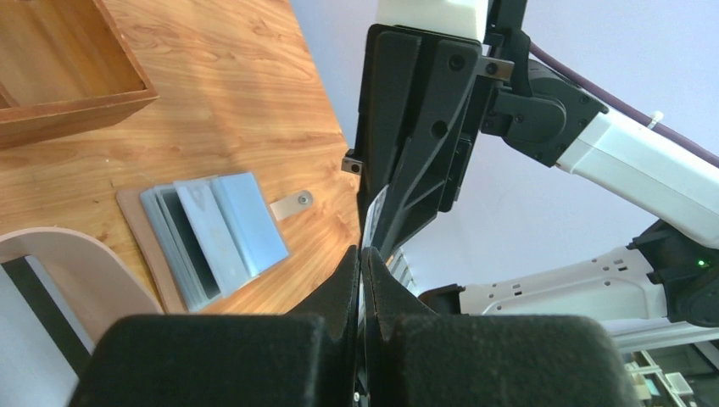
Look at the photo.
Which is at less depth: the spot at [241, 273] or the spot at [644, 332]? spot at [241, 273]
i need the depth for the spot at [693, 264]
(Unit: cm) 33.5
When you look at this picture and think about how far things are from the camera, which would you say is nearer, the spot at [97, 91] or the spot at [420, 95]? spot at [420, 95]
Please report the distance between the lens and the spot at [53, 183]. (Unit: cm) 21.9
Guess how far the spot at [437, 76] is from the lens. (Unit: cm) 17.8
